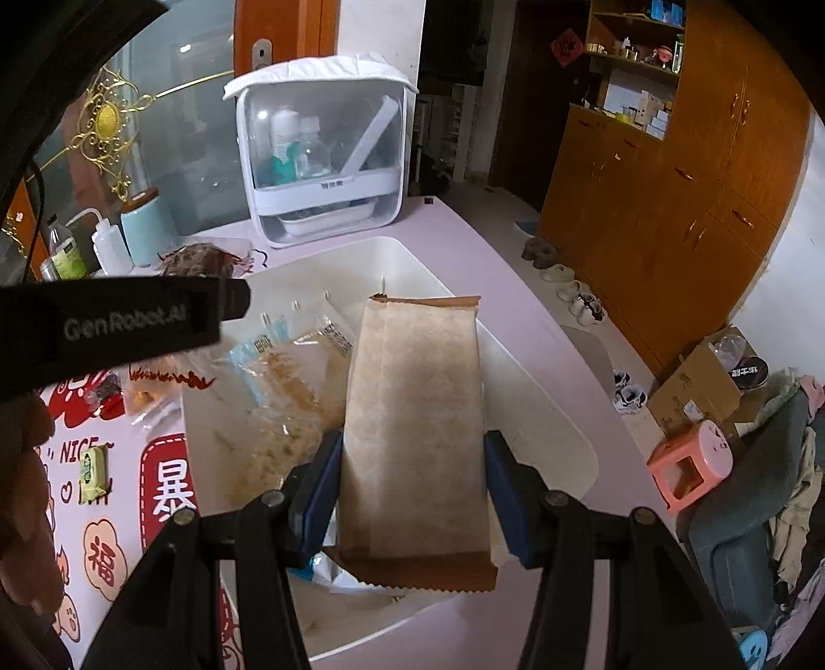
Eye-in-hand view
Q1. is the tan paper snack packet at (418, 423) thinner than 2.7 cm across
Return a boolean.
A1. False

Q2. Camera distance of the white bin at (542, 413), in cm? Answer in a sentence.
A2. The white bin at (542, 413) has a depth from the camera of 21.9 cm.

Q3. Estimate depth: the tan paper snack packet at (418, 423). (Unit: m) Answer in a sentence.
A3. Along the camera's viewing axis, the tan paper snack packet at (418, 423) is 0.116 m out.

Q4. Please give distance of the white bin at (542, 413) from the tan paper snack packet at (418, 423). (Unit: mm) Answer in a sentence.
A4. Measured in 3D, the distance from the white bin at (542, 413) to the tan paper snack packet at (418, 423) is 140 mm.

